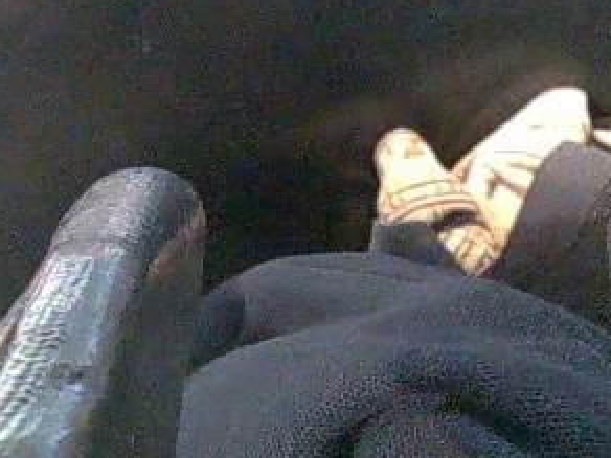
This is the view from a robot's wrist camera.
Prompt: Let me know whether the beige patterned cloth seen at column 463, row 176 is farther from the camera than 20 centimeters. (Y/N)
Response: Y.

Prompt: Next, the distance between the beige patterned cloth seen at column 463, row 176 and pixel column 411, row 51. In centimeters, please.
Response: 4.7

Prompt: How far into the scene is pixel column 314, row 139, counting from the camera, in centimeters?
Response: 29.8

Prompt: Nearer to camera: pixel column 337, row 168, or pixel column 59, row 11?
Response: pixel column 59, row 11

Prompt: What depth does the camera see pixel column 363, row 141 at, in centimeters?
Response: 30.3

Prompt: What's the distance from my viewpoint to pixel column 411, row 51, in centimeters?
Response: 28.8

Prompt: Depth to pixel column 593, row 61, please. In centimeters, please.
Response: 28.5

Prompt: Straight-line distance, pixel column 363, row 141 to pixel column 314, row 139, in centimeters?
Response: 1.8

